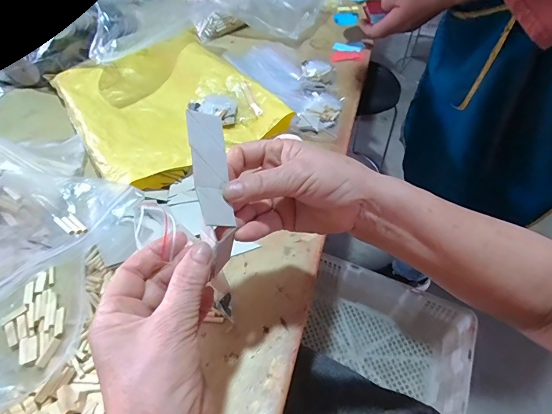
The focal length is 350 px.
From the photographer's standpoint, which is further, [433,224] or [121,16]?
[121,16]

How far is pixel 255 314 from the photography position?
1.199 ft

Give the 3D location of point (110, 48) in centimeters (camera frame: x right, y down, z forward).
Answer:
(-25.8, -24.7, 54.6)

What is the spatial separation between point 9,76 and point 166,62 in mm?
296

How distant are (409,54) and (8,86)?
6.756ft

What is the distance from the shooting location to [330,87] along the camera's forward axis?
0.637 meters

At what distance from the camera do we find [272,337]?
0.351 m

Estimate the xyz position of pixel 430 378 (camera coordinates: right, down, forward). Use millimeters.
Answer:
(416, 461, 943)

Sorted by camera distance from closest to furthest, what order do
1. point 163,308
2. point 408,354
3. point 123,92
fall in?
point 163,308 → point 123,92 → point 408,354

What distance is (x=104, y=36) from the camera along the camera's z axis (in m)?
0.554

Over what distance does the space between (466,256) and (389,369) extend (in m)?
0.805

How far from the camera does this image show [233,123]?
55.0cm

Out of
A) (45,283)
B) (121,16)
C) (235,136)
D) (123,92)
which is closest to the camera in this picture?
(45,283)

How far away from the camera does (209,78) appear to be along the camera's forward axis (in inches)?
23.41

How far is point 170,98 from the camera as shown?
0.587 metres

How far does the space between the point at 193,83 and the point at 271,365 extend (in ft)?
1.528

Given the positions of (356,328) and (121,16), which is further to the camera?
(356,328)

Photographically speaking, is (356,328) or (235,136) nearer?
(235,136)

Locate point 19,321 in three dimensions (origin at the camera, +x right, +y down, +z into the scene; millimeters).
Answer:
(-259, 116, 355)

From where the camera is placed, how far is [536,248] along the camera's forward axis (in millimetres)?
305

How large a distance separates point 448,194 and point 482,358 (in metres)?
0.602

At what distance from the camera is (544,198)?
58.9 centimetres

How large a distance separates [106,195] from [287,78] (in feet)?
1.349
